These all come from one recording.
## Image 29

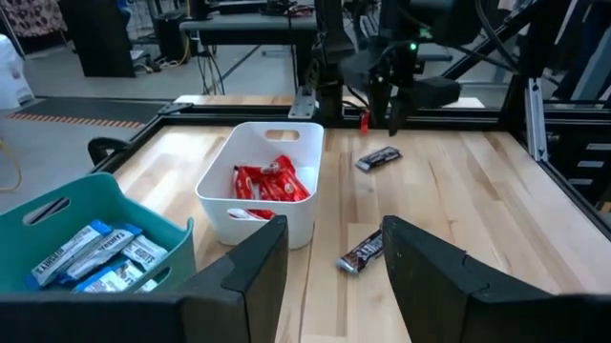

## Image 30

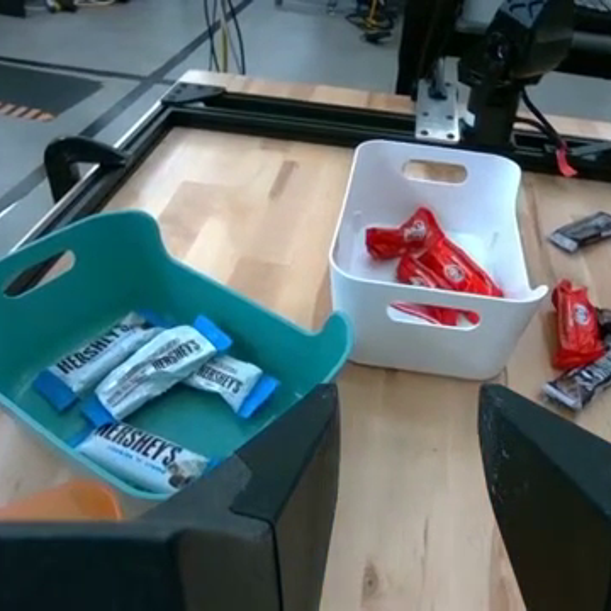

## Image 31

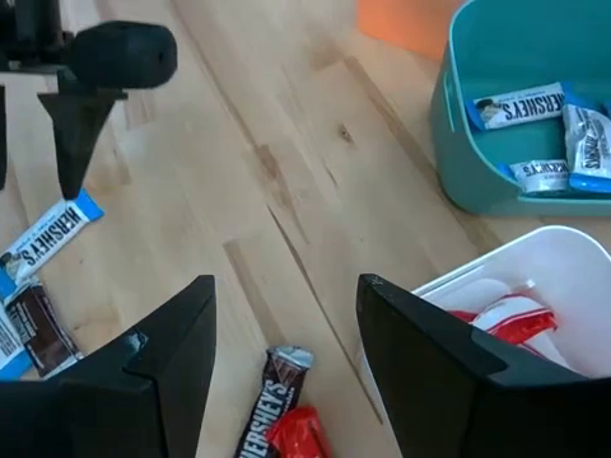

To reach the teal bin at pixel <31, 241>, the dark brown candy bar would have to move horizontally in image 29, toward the left.
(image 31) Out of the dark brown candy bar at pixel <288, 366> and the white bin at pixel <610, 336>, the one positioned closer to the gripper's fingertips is the dark brown candy bar.
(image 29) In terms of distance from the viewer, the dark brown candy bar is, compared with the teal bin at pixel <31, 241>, farther.
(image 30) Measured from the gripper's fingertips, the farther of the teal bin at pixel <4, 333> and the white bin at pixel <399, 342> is the teal bin.
